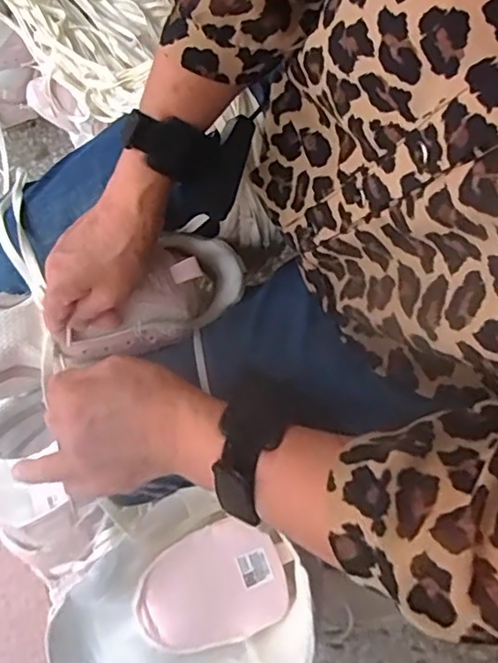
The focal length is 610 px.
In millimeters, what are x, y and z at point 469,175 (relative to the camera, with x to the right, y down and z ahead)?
(88, -66, 253)

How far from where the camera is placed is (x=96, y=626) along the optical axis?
1.916 feet

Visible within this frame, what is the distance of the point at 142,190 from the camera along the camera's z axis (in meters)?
0.369

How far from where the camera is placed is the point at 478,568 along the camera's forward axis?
12.13 inches

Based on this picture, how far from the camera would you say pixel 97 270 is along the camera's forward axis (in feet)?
1.286

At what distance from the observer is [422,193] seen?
29.0 centimetres

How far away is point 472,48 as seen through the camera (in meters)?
0.216

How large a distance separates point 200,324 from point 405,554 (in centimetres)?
24.5

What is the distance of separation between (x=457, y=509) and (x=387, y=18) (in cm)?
21.9

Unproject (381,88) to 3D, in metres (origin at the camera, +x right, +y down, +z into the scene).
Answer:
(0.062, -0.115, 0.274)

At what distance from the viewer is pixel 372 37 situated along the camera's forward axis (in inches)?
10.09

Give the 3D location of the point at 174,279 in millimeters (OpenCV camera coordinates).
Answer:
(-60, -46, 488)

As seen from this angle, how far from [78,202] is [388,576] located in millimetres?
320

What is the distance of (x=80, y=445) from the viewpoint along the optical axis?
404 mm

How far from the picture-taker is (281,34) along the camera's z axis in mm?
333
